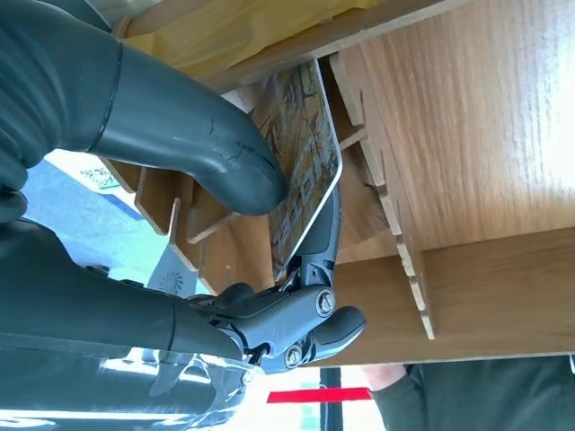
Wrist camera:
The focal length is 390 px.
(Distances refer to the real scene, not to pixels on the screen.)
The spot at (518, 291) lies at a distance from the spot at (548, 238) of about 3.8 centimetres.
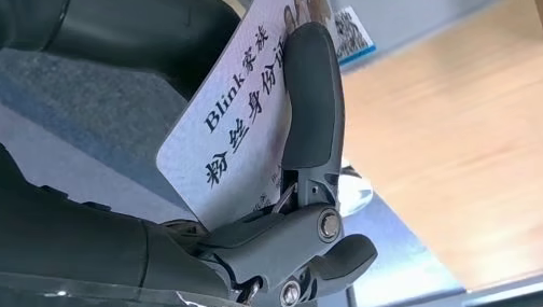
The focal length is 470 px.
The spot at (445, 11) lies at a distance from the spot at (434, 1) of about 0.7 centimetres.
